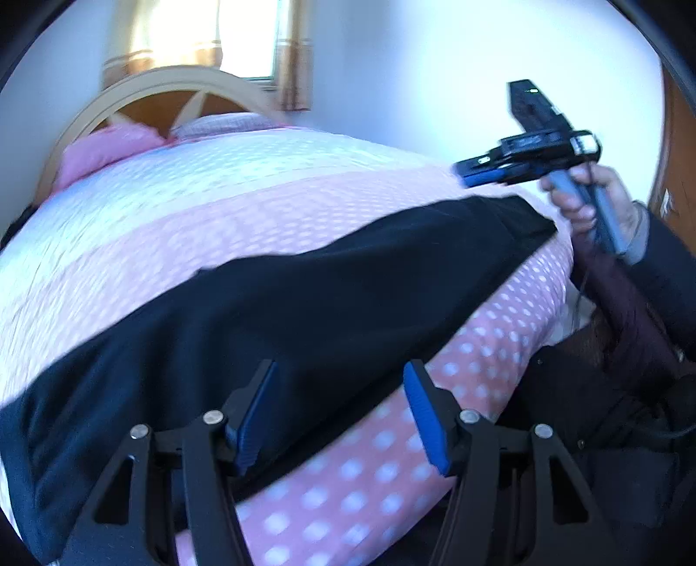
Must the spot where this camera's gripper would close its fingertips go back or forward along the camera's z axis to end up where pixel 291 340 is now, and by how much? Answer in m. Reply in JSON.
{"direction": "forward", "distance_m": 0.028}

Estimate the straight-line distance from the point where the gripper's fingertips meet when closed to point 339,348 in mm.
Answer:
29

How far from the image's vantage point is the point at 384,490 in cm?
10.6

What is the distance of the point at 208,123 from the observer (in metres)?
1.137

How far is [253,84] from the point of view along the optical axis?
133.1cm

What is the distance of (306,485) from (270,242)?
0.237 metres

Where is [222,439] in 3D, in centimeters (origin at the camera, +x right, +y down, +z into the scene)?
(-3.6, 4.3, 6.8)

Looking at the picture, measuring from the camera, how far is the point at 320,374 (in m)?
0.145

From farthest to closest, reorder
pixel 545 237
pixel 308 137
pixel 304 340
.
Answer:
1. pixel 308 137
2. pixel 545 237
3. pixel 304 340

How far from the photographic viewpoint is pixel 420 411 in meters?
0.091

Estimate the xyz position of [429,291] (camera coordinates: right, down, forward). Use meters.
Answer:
(0.073, -0.006, 0.210)

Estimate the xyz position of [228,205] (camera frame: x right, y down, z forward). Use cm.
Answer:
(-16.7, -13.9, 35.7)

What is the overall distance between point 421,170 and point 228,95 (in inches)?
60.86

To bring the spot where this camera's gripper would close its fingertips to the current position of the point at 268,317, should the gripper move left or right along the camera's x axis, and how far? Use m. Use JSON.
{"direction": "left", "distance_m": 0.046}

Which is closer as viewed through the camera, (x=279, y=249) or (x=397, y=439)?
(x=397, y=439)

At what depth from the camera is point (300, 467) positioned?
115 millimetres

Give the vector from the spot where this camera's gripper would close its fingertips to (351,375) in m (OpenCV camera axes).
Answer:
(0.007, 0.010, 0.018)

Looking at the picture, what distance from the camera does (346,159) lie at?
634 millimetres

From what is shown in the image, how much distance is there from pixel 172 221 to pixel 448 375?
37.9 centimetres

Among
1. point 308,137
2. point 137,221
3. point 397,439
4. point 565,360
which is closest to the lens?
point 397,439

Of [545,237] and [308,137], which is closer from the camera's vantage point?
[545,237]

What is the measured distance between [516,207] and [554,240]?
0.104 meters

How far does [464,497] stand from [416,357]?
0.127m

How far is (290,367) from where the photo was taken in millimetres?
144

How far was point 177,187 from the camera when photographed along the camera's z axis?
422 mm

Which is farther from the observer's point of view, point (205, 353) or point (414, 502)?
point (205, 353)

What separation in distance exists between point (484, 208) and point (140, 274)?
0.445 metres
